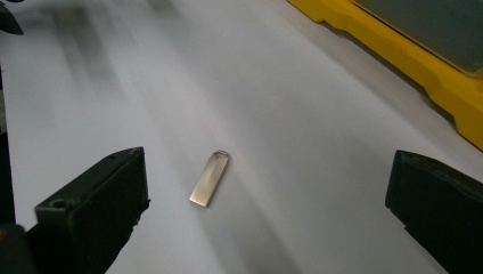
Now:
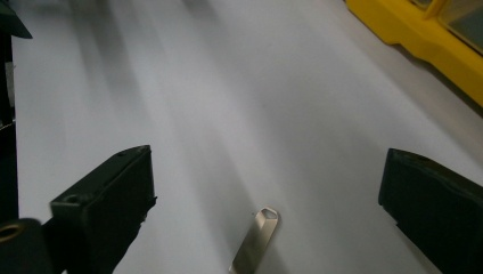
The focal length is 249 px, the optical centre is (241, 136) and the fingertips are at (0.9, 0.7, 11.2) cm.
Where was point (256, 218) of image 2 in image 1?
[210, 159]
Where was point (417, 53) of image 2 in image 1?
[336, 24]
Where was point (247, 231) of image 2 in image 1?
[203, 168]
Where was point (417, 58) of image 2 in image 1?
[337, 29]
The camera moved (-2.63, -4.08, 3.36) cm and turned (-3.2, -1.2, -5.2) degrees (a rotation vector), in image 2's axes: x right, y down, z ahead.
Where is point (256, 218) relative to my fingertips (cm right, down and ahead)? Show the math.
Same point in image 1: (210, 159)
Lens distortion: small
With the camera's turn undone = (210, 159) rotated by (3.2, 1.2, 5.2) degrees = (214, 142)
Parallax in y = 142 − 218 = -76 px
Pixels from centre = 142 − 136 = 6 px
Depth = (focal length × move down − pixels from centre × move ahead) ÷ parallax = (249 × (-4.08) − 6 × 3.36) ÷ (-76) = (-1015.92 − 20.16) ÷ (-76) = -1036.08 ÷ (-76) = 13.6 cm
Right of the camera = (x − centre x) × depth ÷ focal length = (256 − 241) × 13.6 ÷ 249 = 0.8 cm
Down from the camera = (y − centre y) × depth ÷ focal length = (218 − 136) × 13.6 ÷ 249 = 4.5 cm
From the fingertips = (right, down, depth) − fingertips = (0.8, 4.5, 13.6) − (0.9, 0.7, 11.2) = (-0.1, 3.8, 2.4) cm
Between the fingers? no
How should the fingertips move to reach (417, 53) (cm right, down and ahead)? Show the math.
Same point in image 1: (336, 24)
Lens distortion: small
With the camera's turn undone = (336, 24) rotated by (3.2, 1.2, 5.2) degrees = (355, 16)
Parallax in x = 355 − 417 = -62 px
Pixels from centre = 355 − 241 = 114 px
Depth = (focal length × move right − pixels from centre × move ahead) ÷ parallax = (249 × (-2.63) − 114 × 3.36) ÷ (-62) = (-654.87 − 383.04) ÷ (-62) = -1037.91 ÷ (-62) = 16.7 cm
Right of the camera ≈ 12.0 cm
Down from the camera ≈ -5.7 cm
From the fingertips = (right, down, depth) − fingertips = (12.0, -5.7, 16.7) − (0.9, 0.7, 11.2) = (11.1, -6.4, 5.5) cm
Between the fingers? no
